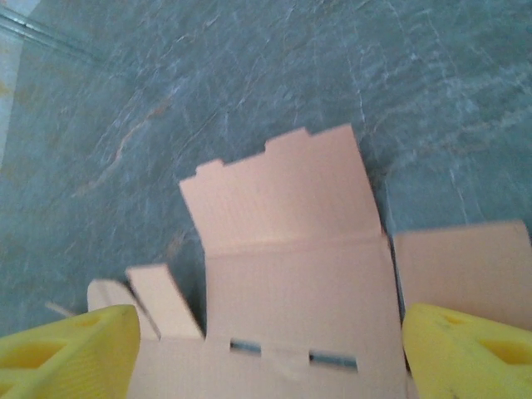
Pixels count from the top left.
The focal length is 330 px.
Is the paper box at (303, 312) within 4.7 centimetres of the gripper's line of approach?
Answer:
yes
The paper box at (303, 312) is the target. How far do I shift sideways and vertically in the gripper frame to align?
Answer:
right: 1.3 centimetres / down: 2.6 centimetres
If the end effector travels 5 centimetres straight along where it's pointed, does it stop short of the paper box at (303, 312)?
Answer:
no
